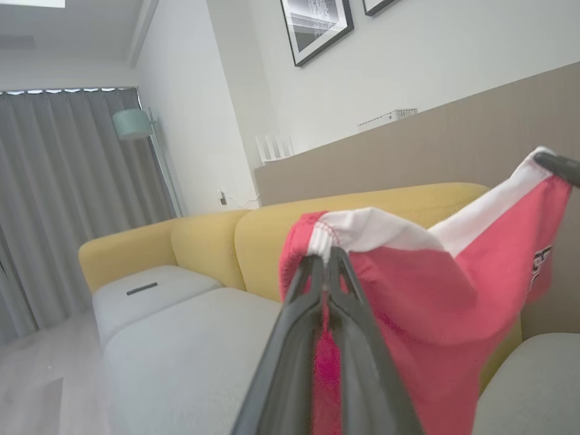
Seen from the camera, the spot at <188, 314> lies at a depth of 115 cm.
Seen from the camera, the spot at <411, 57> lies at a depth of 114 cm.
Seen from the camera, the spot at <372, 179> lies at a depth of 109 cm.
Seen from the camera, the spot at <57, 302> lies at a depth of 294 cm.
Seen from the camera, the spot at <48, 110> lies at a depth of 301 cm.
